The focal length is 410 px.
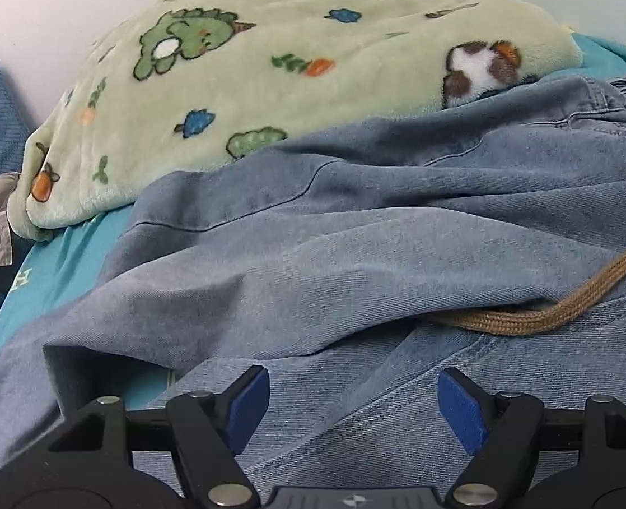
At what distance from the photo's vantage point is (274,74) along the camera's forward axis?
19.29 inches

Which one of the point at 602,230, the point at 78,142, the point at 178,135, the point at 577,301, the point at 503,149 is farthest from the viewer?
the point at 78,142

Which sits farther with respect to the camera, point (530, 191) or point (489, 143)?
point (489, 143)

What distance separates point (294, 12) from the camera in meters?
0.562

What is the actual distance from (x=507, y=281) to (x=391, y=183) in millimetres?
104

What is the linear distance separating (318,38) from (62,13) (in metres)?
0.880

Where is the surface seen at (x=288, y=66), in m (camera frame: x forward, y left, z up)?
(0.493, 0.036, 0.237)

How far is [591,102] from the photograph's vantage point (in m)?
0.257

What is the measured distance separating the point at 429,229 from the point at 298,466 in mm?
126

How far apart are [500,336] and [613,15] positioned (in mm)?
621

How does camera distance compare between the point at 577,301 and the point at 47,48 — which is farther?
the point at 47,48

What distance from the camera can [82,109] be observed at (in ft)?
1.880

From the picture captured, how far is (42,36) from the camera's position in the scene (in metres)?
0.883

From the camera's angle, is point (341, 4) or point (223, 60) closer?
point (223, 60)

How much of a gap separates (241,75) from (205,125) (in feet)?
0.267

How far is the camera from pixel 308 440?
0.160 meters

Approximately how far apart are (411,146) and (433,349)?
18.1cm

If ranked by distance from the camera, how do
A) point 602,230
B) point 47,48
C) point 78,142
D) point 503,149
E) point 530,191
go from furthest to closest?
point 47,48, point 78,142, point 503,149, point 530,191, point 602,230

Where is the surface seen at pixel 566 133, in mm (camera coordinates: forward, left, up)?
(225, -160, 80)

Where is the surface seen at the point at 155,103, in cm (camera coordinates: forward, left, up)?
(52.2, 21.9, 20.6)

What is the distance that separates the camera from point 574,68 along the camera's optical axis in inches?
14.86

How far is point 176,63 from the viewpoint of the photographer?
21.14 inches

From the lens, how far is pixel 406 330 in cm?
18.3
